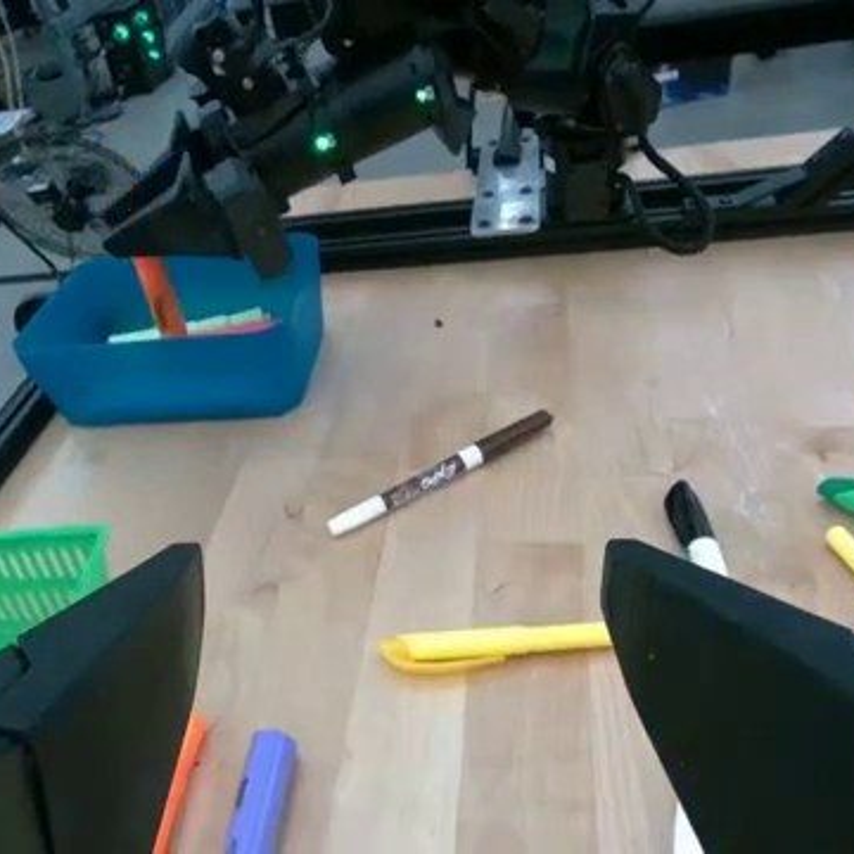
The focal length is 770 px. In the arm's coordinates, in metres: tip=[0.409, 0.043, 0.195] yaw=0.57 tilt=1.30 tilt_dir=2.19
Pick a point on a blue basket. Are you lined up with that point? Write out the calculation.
Blue basket: pixel (181, 368)
Where the gripper would land if it went straight down: below the image
Offset right in the image ≈ -0.122 m
Offset up in the image ≈ 0.311 m
Image right, in the arm's axes = (cos(yaw), sin(yaw)) = (cos(0.57), sin(0.57)) = (0.842, 0.540)
Image up, in the arm's axes = (-sin(yaw), cos(yaw)) = (-0.540, 0.842)
Move = offset right × image right + offset up × image up = -0.122 × (0.842, 0.540) + 0.311 × (-0.540, 0.842) = (-0.271, 0.196) m
New position = tip + move = (0.409, 0.043) + (-0.271, 0.196) = (0.138, 0.239) m
Length of the move = √((-0.271)² + 0.196²) = 0.334 m
Lined up (within 0.02 m)? 0.334 ≥ 0.02, so no
